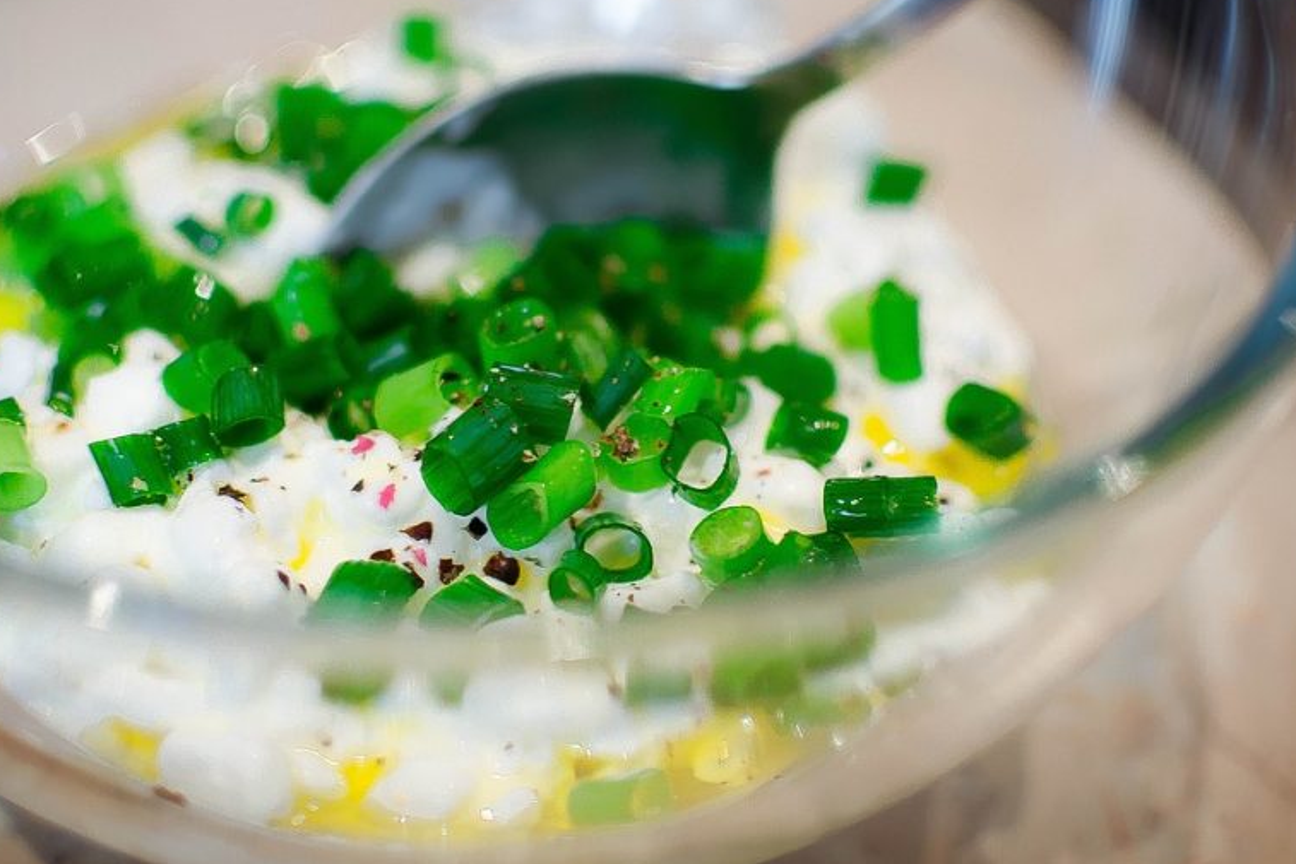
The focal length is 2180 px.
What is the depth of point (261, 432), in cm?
24.9
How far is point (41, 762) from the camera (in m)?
0.218
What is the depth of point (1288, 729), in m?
0.279
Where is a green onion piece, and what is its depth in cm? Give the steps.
Position in the image: (475, 455)
Edge pixels: (433, 500), (514, 411)
Apparent span = √((514 − 433)² + (500 − 411)²) = 120 px
Actual span ≈ 1.3 cm
Distance from the camera = focal length × actual span / apparent span = 2180 × 1.3 / 120 = 23.6 cm
